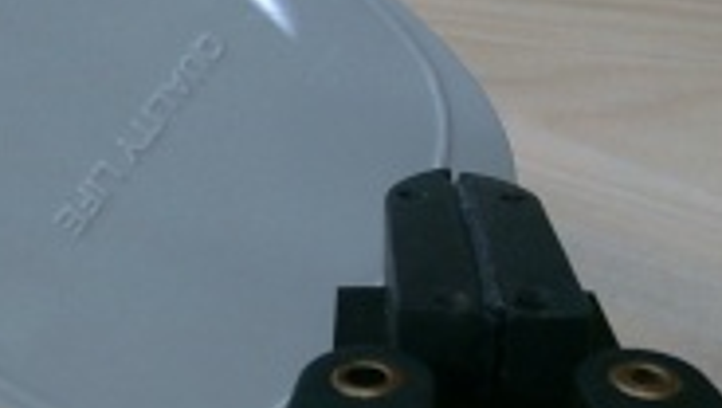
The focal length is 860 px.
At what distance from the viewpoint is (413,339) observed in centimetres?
7.9

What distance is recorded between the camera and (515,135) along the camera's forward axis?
26.8 cm

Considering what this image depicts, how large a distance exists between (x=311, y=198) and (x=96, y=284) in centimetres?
3.9

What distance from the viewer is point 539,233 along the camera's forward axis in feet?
0.305

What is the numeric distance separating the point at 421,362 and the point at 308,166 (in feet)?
0.237

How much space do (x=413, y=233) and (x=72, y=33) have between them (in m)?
0.080

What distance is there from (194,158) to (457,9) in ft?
0.621

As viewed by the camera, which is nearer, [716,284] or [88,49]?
[88,49]

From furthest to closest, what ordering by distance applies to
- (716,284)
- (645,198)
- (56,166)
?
1. (645,198)
2. (716,284)
3. (56,166)

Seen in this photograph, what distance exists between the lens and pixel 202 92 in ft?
0.478

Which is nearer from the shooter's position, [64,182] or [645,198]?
[64,182]

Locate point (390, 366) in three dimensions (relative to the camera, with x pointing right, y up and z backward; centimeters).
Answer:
(0.3, -1.4, -7.3)

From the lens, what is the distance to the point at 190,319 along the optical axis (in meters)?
0.146

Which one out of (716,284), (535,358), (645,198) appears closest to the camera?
(535,358)

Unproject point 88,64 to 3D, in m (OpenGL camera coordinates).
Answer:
(-0.046, 0.023, -0.144)

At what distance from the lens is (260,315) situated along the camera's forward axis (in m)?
0.146

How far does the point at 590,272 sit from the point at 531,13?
0.353 ft

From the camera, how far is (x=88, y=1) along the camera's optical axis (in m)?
0.143

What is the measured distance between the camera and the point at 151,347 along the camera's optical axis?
145mm

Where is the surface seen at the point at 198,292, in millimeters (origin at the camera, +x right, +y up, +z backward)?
(-28, -15, -146)

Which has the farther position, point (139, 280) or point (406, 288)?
point (139, 280)

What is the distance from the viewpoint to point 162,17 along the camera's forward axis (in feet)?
0.475

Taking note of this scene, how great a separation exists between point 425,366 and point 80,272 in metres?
0.088
